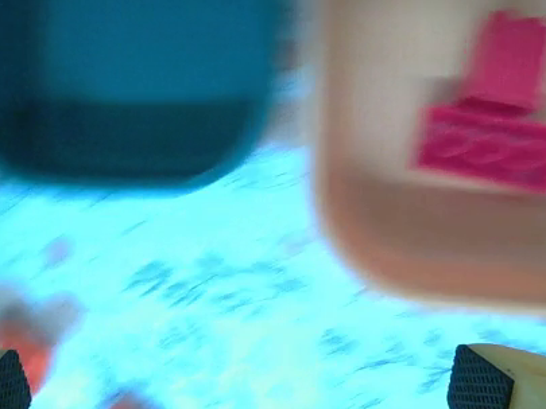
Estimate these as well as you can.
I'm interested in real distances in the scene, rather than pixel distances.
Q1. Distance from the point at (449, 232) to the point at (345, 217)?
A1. 5.2 centimetres

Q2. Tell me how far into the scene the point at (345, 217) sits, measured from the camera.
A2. 27.5 centimetres

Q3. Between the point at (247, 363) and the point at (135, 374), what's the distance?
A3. 6.5 centimetres

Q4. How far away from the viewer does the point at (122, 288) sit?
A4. 30.1 centimetres

